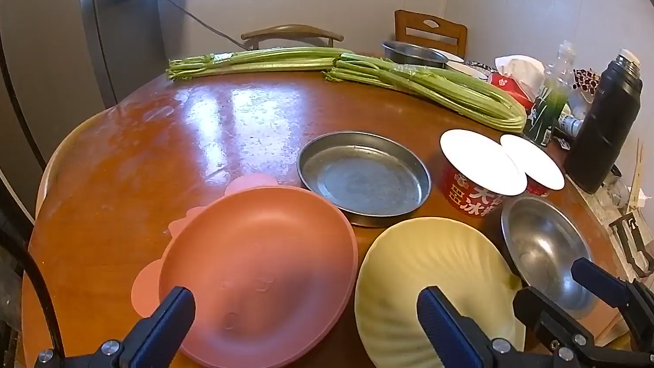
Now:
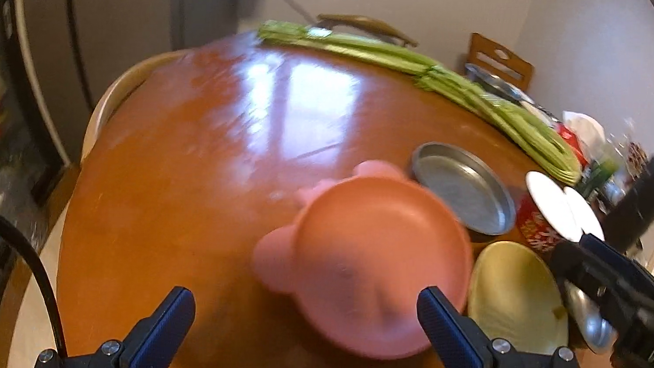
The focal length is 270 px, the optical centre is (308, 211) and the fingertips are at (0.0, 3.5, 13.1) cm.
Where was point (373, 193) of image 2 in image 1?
[245, 207]
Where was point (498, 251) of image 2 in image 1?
[402, 231]
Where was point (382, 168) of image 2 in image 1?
[251, 179]
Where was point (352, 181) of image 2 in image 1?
[219, 201]
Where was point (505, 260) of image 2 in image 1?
[417, 239]
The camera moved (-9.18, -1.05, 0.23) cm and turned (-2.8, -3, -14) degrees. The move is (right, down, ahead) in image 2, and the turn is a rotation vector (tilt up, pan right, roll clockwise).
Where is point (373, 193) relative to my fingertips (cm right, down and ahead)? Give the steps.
In image 1: (245, 207)
Lens distortion: small
Without the rotation = (245, 207) rotated by (2.8, 3, 14) degrees = (264, 181)
Disparity in x = 264 - 373 = -109 px
Pixels from centre = 264 - 308 = -44 px
Depth = (focal length · move right - pixels from centre · move ahead) / disparity = (270 · (-9.18) - (-44) · 0.23) / (-109) = (-2478.6 - (-10.12)) / (-109) = -2468.48 / (-109) = 22.6 cm
Right of the camera = (x - centre x) · depth / focal length = (373 - 308) · 22.6 / 270 = 5.4 cm
Down from the camera = (y - centre y) · depth / focal length = (193 - 211) · 22.6 / 270 = -1.5 cm
From the fingertips = (right, down, depth) - fingertips = (5.4, -1.5, 22.6) - (0.0, 3.5, 13.1) = (5.4, -5.0, 9.5) cm
Between the fingers? no
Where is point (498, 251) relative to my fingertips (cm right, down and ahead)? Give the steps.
In image 1: (402, 231)
Lens distortion: too large to triangulate
Estimated depth ≈ 19.8 cm
Right of the camera ≈ 17.3 cm
Down from the camera ≈ 3.7 cm
From the fingertips = (right, down, depth) - fingertips = (17.3, 3.7, 19.8) - (0.0, 3.5, 13.1) = (17.3, 0.2, 6.7) cm
Between the fingers? no
